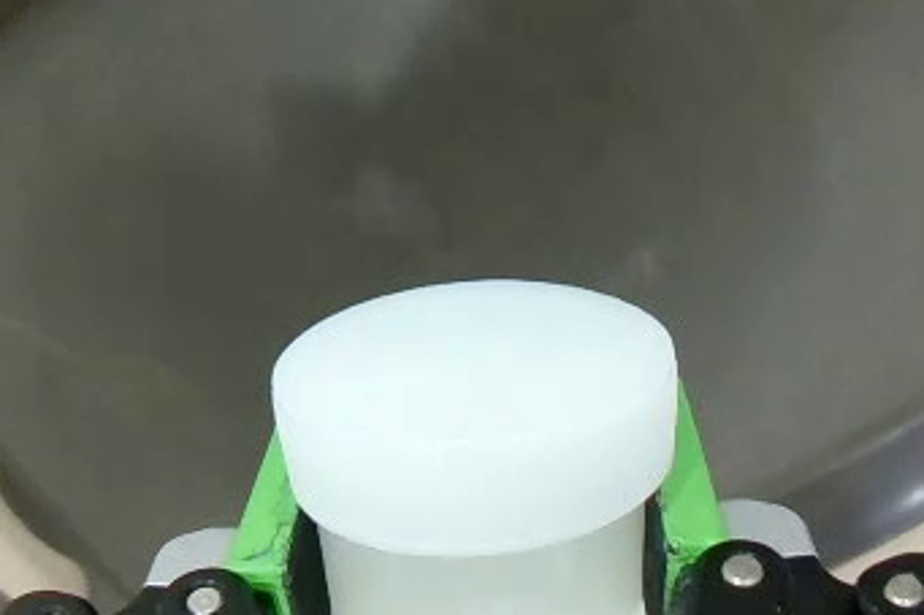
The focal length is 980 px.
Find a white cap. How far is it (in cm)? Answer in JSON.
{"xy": [472, 418], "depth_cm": 10.9}
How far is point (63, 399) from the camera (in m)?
0.309
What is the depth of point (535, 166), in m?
0.272
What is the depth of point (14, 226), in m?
0.288
